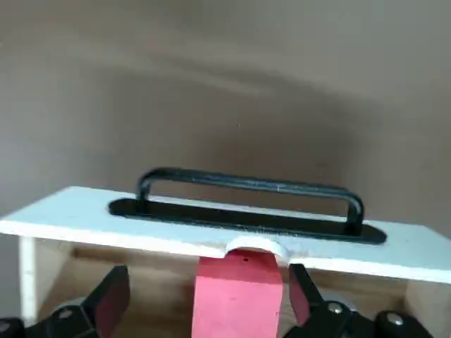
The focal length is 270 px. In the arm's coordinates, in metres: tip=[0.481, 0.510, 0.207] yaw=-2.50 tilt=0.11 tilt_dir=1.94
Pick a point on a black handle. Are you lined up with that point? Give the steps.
Black handle: at (160, 174)
Going straight down, the gripper lands at: (213, 254)
Offset right in the image ≈ -0.040 m
Offset up in the image ≈ 0.042 m
Image right, in the arm's axes = (cos(yaw), sin(yaw)) = (cos(-2.50), sin(-2.50)) = (-0.801, -0.598)
Image up, in the arm's axes = (-sin(yaw), cos(yaw)) = (0.598, -0.801)
Move = offset right · image right + offset up · image up = -0.040 · (-0.801, -0.598) + 0.042 · (0.598, -0.801) = (0.057, -0.010) m
Goal = tip + move = (0.481, 0.510) + (0.057, -0.010) = (0.538, 0.500) m
Length of the move = √(0.057² + (-0.010)²) = 0.058 m
Lined up (within 0.02 m)? 0.058 ≥ 0.02, so no
